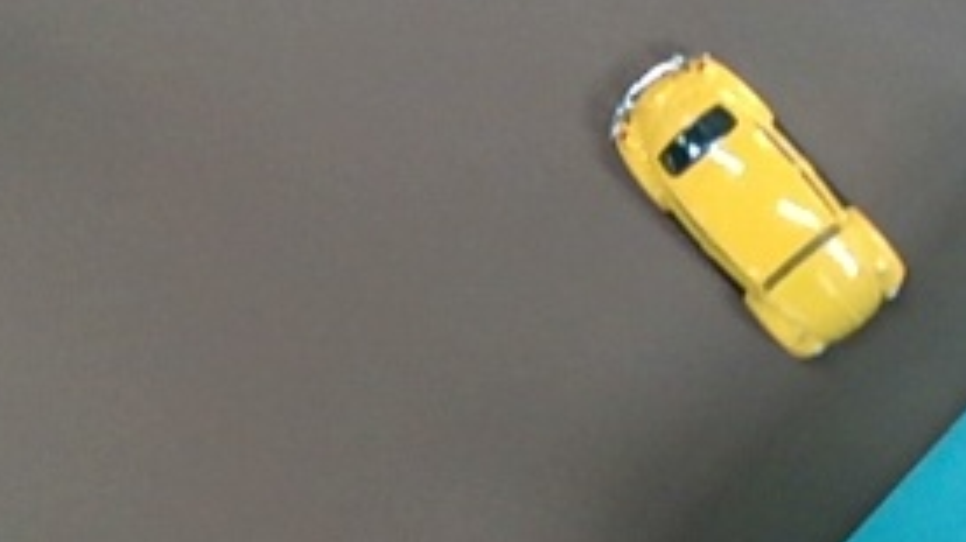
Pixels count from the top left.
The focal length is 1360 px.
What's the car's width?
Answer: From the image, the width of the car is estimated at 1.7in.
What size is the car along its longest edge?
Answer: Measured end to end, the car is approximately 4.2in.
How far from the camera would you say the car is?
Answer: In camera coordinates, the car has a depth of 16.7in.
